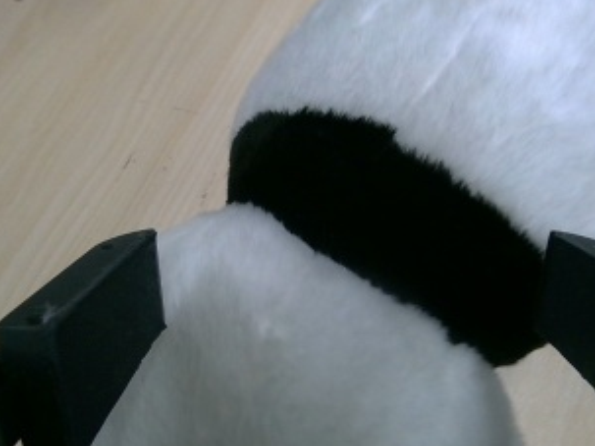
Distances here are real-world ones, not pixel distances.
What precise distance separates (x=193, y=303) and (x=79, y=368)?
1.48 inches

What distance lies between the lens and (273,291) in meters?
0.102

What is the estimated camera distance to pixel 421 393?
9.7 cm

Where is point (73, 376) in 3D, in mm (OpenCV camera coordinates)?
(-33, 23, 64)

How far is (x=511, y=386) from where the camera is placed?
17.8cm

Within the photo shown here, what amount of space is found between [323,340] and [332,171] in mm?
42

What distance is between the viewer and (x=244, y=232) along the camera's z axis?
0.368 ft

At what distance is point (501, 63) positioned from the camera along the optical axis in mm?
99

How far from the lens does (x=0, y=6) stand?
1.157 ft

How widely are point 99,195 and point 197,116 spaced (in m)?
0.076

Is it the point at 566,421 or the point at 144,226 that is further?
the point at 144,226

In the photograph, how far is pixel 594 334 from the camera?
7.6 centimetres

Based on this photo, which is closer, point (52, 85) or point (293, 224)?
point (293, 224)

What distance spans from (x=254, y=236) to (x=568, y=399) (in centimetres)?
15.5

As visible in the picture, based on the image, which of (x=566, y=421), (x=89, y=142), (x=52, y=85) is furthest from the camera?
(x=52, y=85)

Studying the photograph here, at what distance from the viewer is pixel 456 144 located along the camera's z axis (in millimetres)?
98

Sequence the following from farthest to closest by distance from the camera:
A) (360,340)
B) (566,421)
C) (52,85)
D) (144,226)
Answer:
1. (52,85)
2. (144,226)
3. (566,421)
4. (360,340)

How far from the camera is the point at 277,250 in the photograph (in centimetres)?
10.8

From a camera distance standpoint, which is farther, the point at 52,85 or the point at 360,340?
the point at 52,85

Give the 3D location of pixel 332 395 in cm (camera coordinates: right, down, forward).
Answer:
(0.8, 3.8, 9.5)

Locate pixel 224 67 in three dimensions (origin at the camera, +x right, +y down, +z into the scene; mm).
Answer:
(-48, -102, 281)

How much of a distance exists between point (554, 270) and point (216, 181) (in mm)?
193

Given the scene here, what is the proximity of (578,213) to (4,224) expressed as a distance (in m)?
0.294
